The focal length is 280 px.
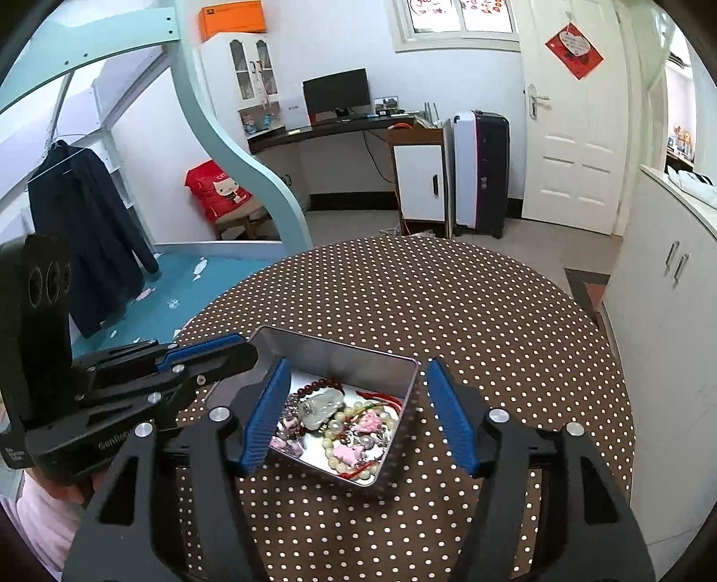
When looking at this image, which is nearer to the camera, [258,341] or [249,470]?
[249,470]

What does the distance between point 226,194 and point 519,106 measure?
6.817 feet

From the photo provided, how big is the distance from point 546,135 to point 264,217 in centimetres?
201.2

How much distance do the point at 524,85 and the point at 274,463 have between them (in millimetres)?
2096

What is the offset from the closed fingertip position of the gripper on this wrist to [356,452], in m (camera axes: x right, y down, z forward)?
(-0.002, 0.091, 0.064)

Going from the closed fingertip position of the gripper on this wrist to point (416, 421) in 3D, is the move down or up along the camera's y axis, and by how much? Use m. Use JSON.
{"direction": "down", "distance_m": 0.073}

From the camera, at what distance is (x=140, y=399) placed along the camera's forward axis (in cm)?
8.2

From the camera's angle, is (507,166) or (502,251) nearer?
(507,166)

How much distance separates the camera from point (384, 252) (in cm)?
41.6

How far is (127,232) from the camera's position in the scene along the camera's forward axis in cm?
93.1

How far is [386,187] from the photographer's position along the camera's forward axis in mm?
2176

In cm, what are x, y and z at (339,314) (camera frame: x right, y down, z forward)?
(-2.3, 2.7, 33.0)

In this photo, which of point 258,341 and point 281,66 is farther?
point 281,66

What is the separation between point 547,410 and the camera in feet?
0.61

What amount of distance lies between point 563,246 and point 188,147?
2.59 meters

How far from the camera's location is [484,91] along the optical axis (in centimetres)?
135.6

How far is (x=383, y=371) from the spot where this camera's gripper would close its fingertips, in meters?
0.08

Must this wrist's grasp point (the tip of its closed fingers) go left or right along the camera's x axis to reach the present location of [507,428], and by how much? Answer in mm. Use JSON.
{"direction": "right", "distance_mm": 42}

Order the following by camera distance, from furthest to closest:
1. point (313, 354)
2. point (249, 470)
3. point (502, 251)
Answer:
point (502, 251)
point (313, 354)
point (249, 470)

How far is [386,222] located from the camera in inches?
81.44

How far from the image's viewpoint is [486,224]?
1594mm

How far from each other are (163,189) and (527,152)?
2.38 m

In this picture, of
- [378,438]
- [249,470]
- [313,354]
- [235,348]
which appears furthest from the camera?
[313,354]

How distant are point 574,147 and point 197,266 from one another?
92.78 inches

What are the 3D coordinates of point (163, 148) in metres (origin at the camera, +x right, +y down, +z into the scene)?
(-1.197, -0.885, 1.218)

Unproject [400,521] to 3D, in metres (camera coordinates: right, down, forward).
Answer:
(0.031, 0.167, 0.147)

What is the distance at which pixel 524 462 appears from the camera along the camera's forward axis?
0.05 metres
